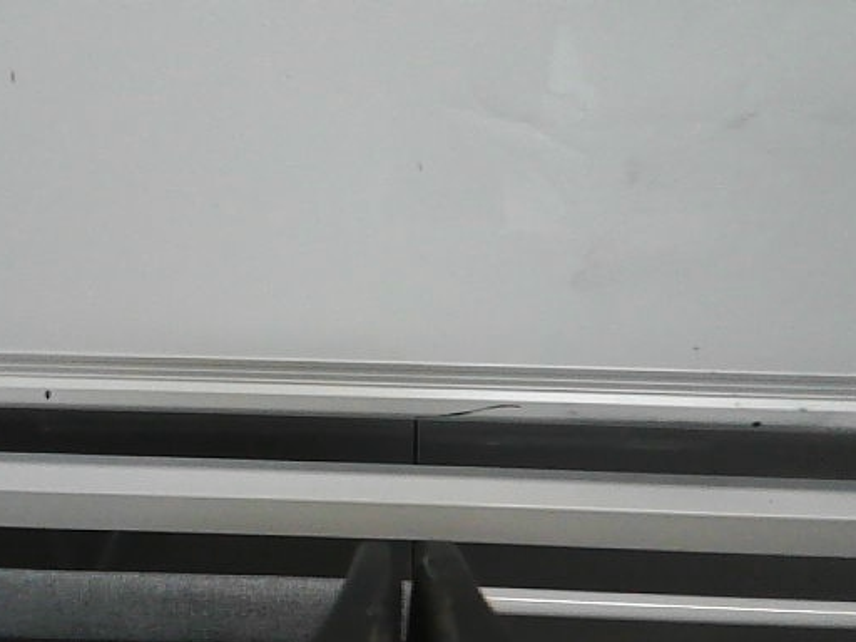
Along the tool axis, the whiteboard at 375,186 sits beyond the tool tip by 11 cm.
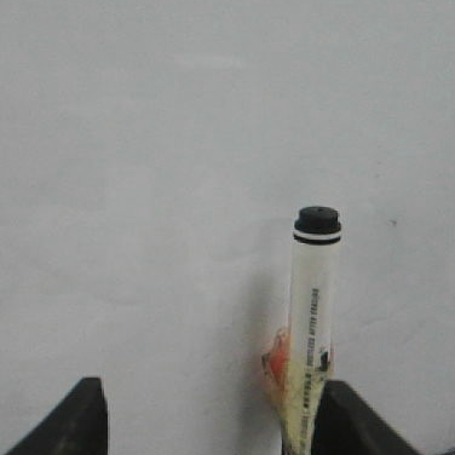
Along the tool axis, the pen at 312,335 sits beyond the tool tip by 8 cm.
